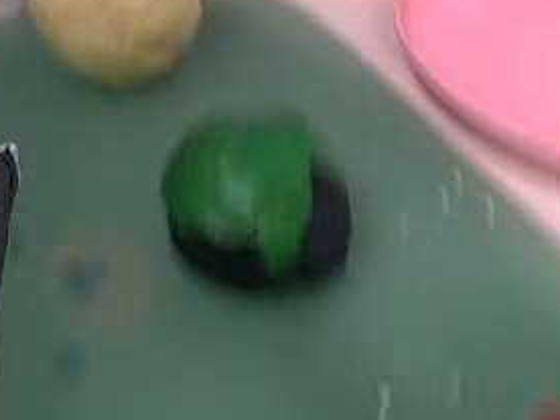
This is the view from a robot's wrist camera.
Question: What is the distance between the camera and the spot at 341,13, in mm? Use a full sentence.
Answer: The estimated depth of the spot at 341,13 from the camera is 380 mm.

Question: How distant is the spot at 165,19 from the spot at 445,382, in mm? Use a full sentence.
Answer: The real-world distance between the spot at 445,382 and the spot at 165,19 is approximately 161 mm.

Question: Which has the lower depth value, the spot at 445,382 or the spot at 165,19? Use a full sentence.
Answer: In this photo, of the spot at 445,382 and the spot at 165,19, the one closer to the camera is the spot at 445,382.

